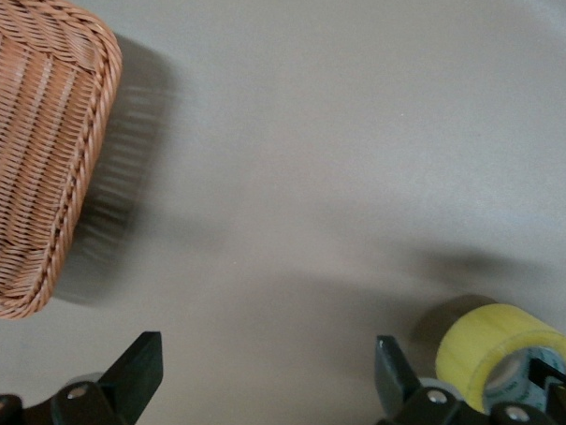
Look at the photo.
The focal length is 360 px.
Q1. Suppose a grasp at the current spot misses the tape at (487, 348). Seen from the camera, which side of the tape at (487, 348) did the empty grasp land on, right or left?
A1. left

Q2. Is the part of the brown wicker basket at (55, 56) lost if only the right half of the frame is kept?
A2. yes

